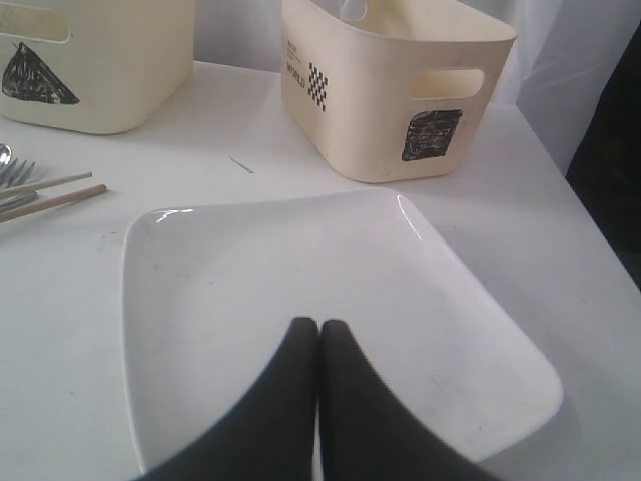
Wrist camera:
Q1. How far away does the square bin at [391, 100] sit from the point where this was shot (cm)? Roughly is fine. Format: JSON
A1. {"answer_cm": 44}

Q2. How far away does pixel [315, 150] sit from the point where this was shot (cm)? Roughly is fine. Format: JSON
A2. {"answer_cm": 56}

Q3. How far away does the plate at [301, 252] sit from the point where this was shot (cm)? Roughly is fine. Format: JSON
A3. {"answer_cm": 42}

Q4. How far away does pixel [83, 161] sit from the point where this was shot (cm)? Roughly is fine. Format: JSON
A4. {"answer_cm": 49}

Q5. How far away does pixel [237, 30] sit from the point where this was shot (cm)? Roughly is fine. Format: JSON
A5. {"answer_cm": 73}

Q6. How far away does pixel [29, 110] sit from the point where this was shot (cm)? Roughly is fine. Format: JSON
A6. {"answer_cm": 50}

